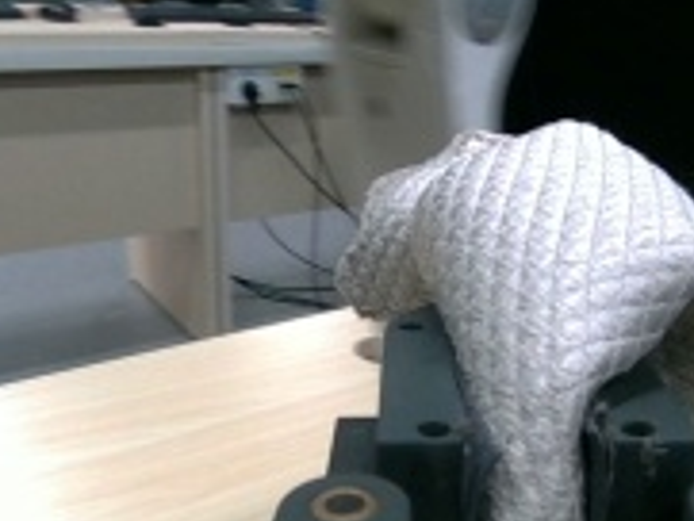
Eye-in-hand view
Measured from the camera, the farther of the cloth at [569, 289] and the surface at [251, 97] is the surface at [251, 97].
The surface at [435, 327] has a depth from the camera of 0.10m.
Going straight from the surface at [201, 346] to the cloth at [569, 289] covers 0.59m.
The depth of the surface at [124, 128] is 1.74m.
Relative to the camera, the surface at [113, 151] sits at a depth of 1.75m.
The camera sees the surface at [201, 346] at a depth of 0.65m.
